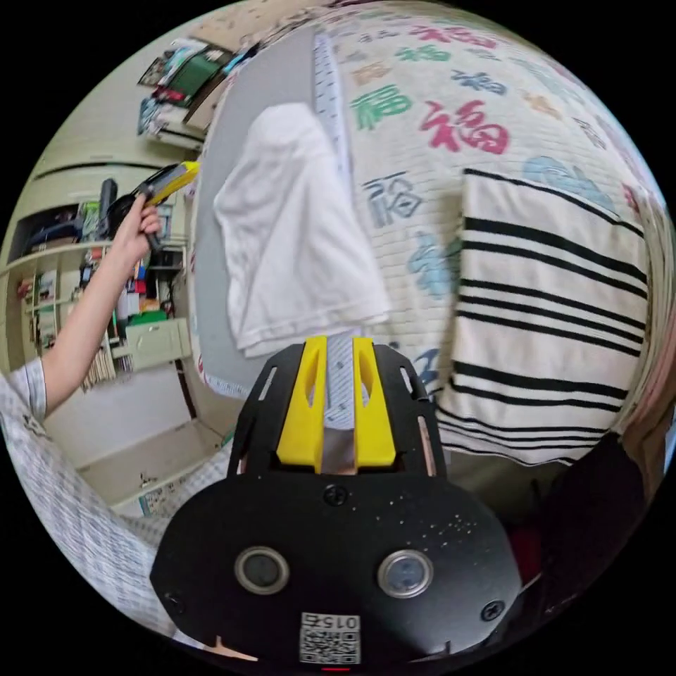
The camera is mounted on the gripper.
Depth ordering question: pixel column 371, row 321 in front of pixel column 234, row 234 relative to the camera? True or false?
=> True.
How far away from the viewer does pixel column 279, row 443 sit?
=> 63 mm.
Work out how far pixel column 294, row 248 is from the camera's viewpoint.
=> 239 mm.
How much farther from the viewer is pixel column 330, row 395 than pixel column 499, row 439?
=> 115 mm.
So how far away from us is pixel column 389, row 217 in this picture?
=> 190 mm.
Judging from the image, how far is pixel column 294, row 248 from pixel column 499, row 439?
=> 337 mm.
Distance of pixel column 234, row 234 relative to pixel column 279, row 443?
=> 356 mm.
